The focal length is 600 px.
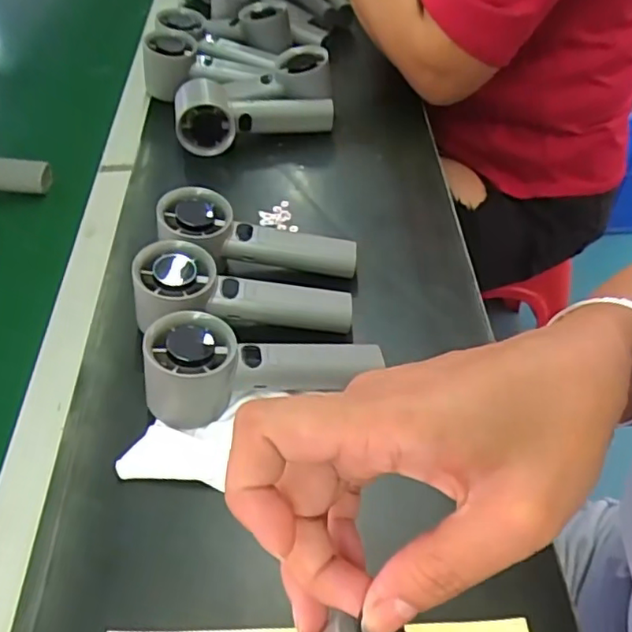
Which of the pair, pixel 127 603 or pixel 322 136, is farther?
pixel 322 136

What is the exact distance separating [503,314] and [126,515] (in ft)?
3.852

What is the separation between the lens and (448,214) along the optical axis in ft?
1.831

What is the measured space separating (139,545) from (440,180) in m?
0.414

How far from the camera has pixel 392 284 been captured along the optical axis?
50.7cm

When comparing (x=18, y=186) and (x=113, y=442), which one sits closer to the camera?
(x=113, y=442)

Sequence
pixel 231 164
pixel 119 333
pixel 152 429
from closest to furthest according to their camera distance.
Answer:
pixel 152 429, pixel 119 333, pixel 231 164

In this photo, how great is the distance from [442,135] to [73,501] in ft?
1.813

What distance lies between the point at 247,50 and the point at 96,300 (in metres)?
0.361

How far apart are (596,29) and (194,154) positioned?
1.451 ft

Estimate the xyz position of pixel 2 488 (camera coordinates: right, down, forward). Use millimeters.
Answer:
(-192, 106, 370)

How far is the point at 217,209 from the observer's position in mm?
479

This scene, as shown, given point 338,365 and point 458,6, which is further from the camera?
point 458,6

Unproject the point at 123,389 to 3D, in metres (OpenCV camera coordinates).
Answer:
(-0.135, 0.052, 0.424)

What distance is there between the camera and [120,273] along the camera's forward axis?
495 millimetres

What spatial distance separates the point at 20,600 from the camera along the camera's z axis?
332mm

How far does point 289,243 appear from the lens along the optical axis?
19.00 inches

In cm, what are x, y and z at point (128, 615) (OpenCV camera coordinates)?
(-10.2, 16.3, 32.8)

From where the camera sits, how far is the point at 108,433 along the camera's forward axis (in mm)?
401

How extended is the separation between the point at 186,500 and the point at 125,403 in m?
0.083

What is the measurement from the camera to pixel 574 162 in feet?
2.431

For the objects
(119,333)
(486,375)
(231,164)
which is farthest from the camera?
(231,164)

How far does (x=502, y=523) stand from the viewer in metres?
0.165
